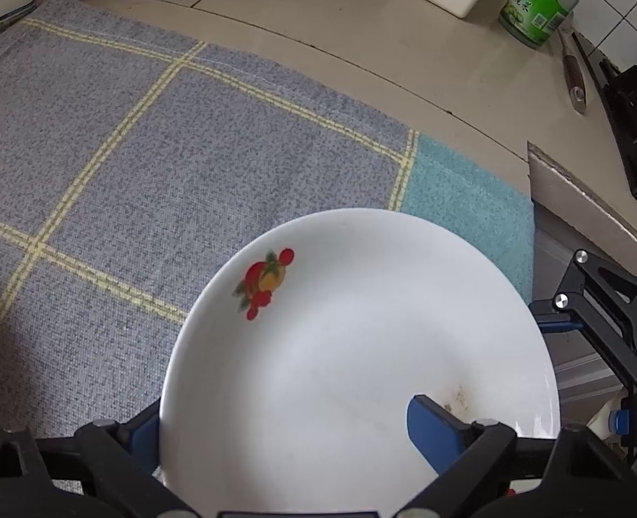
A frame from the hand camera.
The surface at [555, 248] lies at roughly 19 inches from the camera.
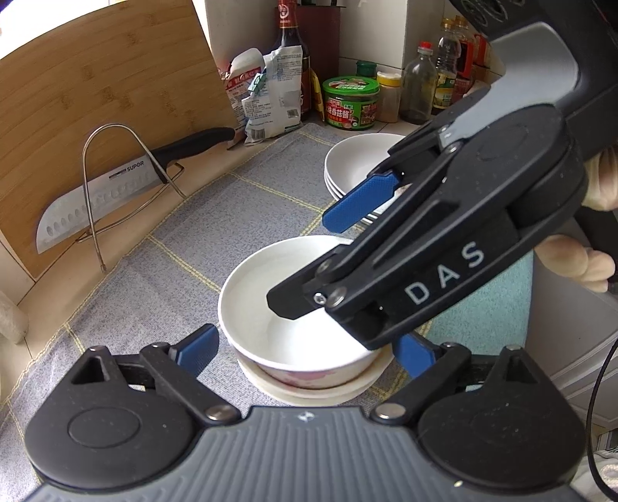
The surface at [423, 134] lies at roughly 6 inches from the camera.
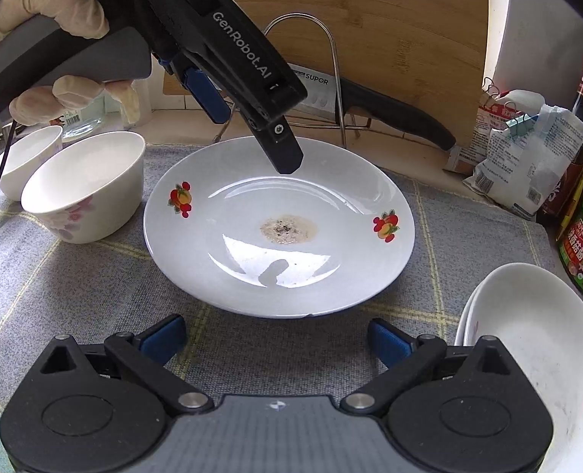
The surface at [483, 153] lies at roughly 11 inches from the camera.
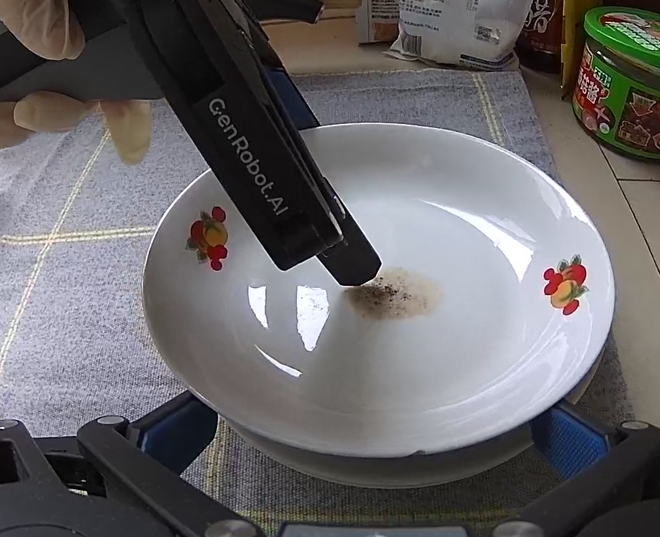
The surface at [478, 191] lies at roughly 8 inches from the camera.
